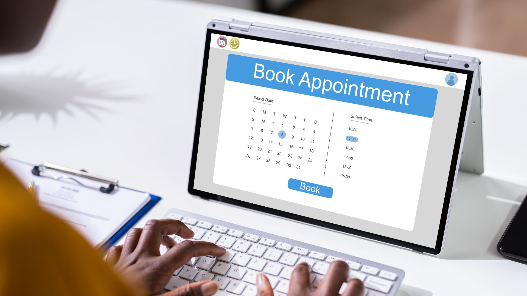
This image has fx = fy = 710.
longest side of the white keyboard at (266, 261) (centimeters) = 27.3
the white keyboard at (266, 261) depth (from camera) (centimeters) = 80.7
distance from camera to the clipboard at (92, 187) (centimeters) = 94.9
